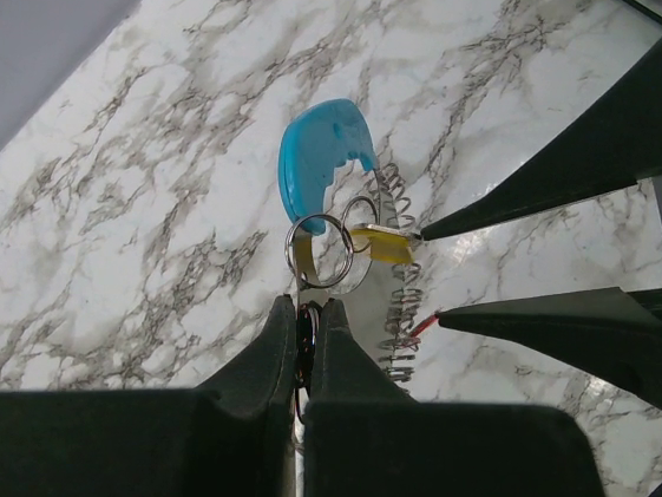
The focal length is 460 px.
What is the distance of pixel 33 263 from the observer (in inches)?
20.42

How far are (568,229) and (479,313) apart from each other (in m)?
0.28

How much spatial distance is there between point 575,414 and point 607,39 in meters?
0.33

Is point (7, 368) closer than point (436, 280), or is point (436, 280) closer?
point (436, 280)

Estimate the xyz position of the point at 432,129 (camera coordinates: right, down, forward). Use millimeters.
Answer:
(96, -113, 437)

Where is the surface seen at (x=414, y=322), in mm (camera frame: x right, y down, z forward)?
(74, 66, 409)

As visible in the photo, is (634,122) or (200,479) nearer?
(200,479)

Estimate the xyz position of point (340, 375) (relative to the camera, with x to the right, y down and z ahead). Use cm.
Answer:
(0.2, 2.4, 8.6)

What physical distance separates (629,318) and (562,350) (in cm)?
2.1

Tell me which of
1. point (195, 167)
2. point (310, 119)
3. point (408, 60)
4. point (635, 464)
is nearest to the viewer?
point (310, 119)

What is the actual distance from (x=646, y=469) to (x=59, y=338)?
55.7 centimetres

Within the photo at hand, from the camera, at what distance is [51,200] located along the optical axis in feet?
1.74

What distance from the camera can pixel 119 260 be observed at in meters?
0.49

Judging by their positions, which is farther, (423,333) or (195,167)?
(195,167)

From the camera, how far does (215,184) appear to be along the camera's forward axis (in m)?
0.48

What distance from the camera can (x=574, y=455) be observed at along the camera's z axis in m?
0.03

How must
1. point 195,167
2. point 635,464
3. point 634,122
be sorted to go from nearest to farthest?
point 634,122, point 635,464, point 195,167

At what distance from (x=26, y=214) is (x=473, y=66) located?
0.52 m

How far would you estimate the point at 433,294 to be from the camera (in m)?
0.41

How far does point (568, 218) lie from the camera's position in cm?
39.4

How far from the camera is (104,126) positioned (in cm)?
53.0

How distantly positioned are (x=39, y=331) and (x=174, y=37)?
1.186ft

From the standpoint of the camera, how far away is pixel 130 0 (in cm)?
55.5
